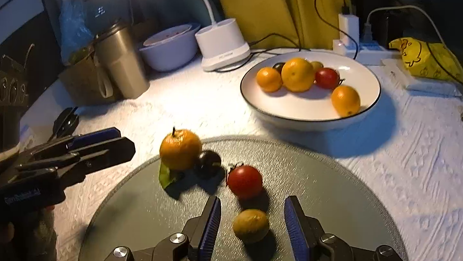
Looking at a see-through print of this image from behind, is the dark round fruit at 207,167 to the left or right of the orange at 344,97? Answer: right
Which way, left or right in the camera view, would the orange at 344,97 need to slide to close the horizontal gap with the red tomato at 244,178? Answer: left
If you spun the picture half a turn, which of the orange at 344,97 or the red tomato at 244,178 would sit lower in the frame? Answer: the orange
